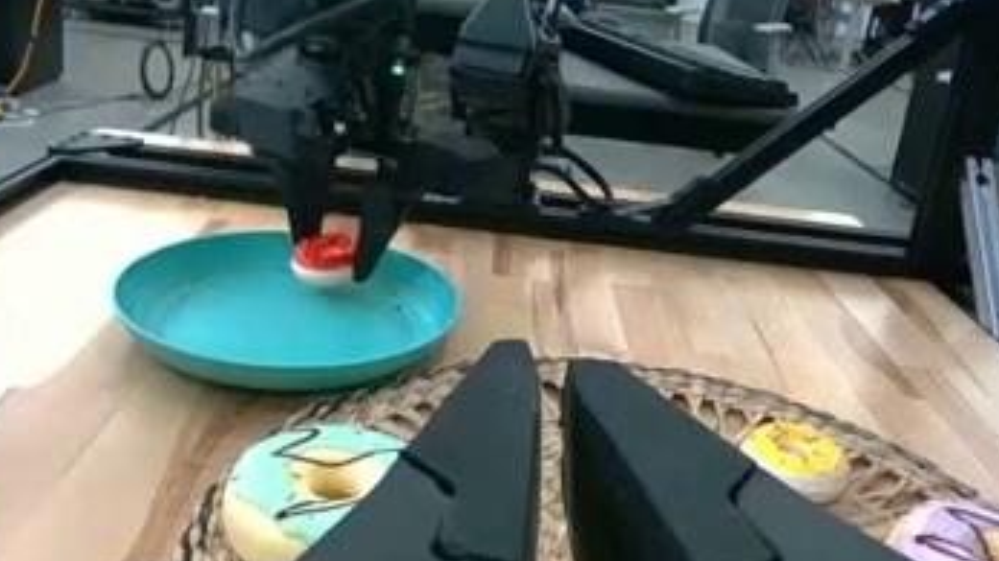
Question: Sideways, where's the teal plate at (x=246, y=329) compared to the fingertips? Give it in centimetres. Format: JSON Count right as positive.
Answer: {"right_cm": -12.1}

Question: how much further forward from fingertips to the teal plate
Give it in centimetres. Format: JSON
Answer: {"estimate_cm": 30.5}

